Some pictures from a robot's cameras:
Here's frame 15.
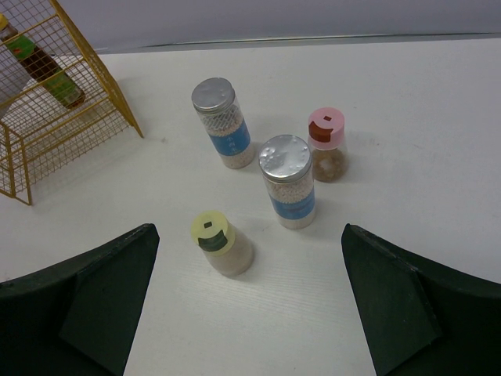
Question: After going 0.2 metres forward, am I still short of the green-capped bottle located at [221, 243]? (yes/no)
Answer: no

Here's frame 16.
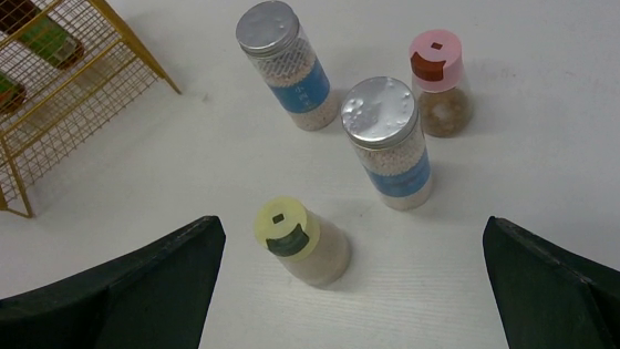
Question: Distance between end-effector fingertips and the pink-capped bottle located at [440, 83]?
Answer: 0.269 metres

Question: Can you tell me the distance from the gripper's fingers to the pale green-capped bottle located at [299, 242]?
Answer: 0.206 metres

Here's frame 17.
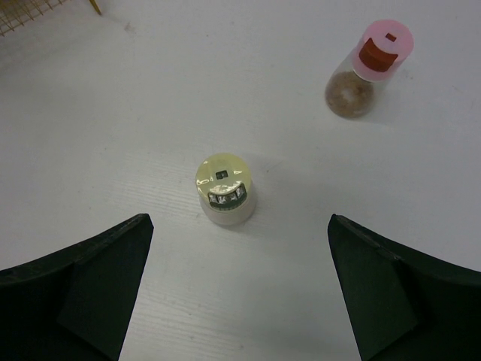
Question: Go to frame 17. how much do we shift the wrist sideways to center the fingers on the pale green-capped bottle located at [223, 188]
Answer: 0.012 metres to the left

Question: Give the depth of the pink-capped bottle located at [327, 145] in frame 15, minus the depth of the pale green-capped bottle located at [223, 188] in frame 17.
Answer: 0.159 metres

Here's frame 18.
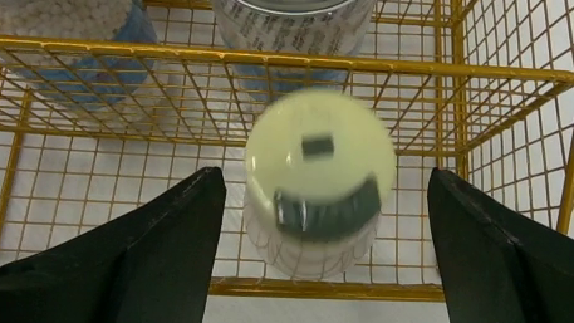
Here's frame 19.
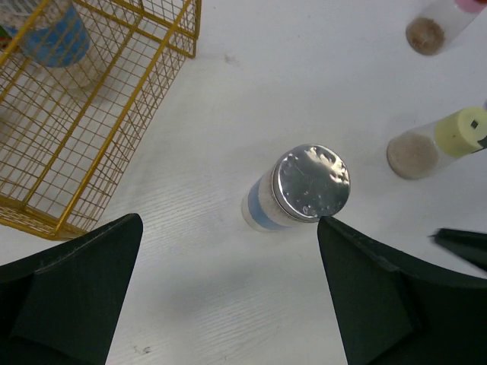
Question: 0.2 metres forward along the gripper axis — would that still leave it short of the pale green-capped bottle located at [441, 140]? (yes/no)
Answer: no

